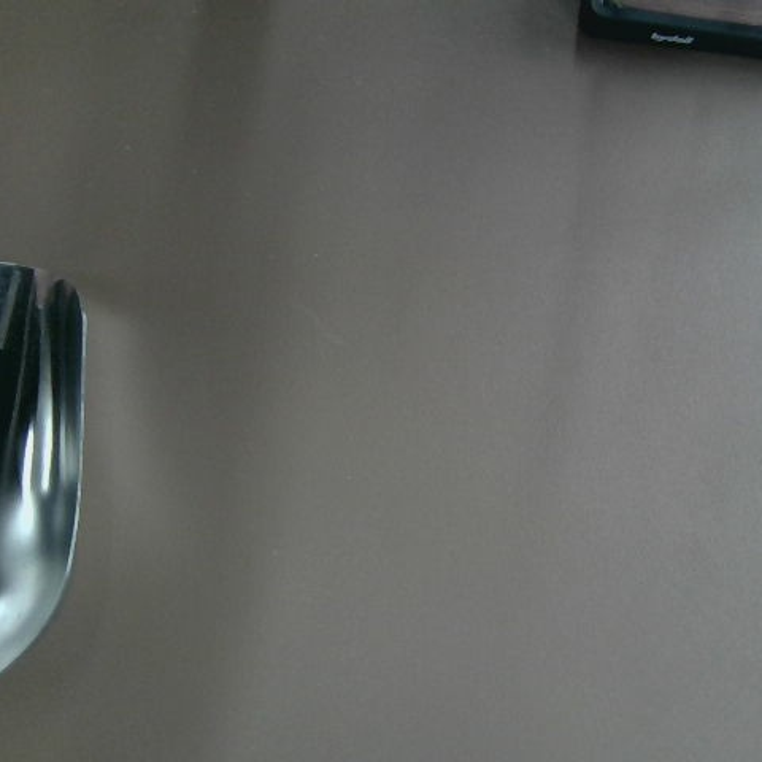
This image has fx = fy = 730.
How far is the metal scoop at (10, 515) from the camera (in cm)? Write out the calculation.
True size ≈ 13.5 cm
Edge pixels: (10, 265), (10, 662)
Apparent size = 662 - 265 = 397 px
Distance from the camera = focal length · true size / apparent size = 730 · 13.5 / 397 = 24.8 cm
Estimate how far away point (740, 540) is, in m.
0.291
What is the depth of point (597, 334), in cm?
28.5
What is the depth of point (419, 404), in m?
0.281
